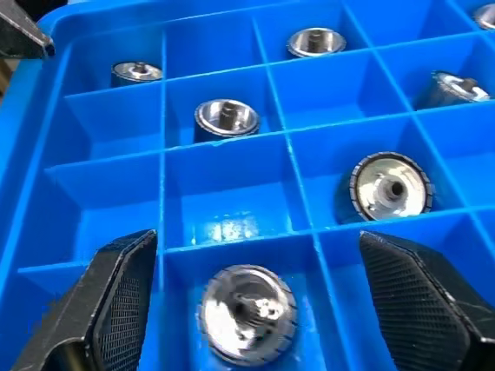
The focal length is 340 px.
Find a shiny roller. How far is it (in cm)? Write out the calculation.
Pixel: (246, 314)
Edges: (249, 265), (249, 366)
Apparent size = 366 - 265 = 101 px
True size: about 3.4 cm
Distance from the camera = focal length * true size / apparent size = 340 * 3.4 / 101 = 11.4 cm
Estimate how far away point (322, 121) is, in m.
0.18
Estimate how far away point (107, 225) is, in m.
0.16
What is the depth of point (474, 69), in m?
0.17
